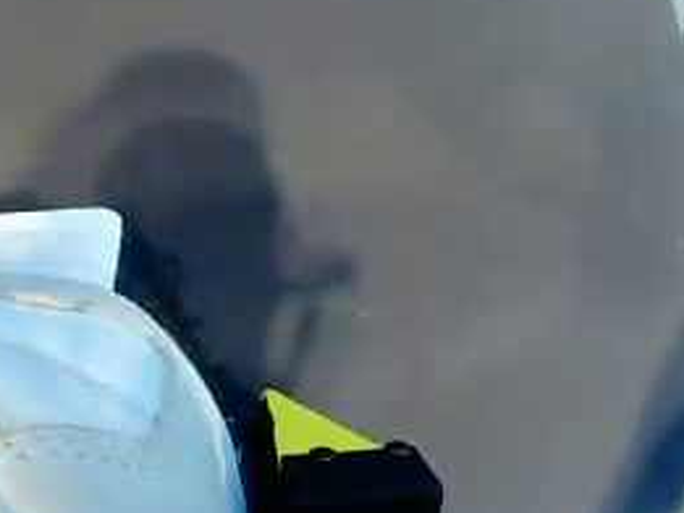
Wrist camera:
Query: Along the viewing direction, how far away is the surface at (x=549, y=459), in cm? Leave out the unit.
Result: 27.5
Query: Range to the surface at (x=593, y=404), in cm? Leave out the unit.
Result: 28.0
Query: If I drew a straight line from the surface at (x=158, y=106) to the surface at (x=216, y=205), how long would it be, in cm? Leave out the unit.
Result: 4.5
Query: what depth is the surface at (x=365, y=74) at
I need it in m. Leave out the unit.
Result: 0.223
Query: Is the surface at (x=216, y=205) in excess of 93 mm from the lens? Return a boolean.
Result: true
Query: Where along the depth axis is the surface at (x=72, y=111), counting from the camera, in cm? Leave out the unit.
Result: 19.0
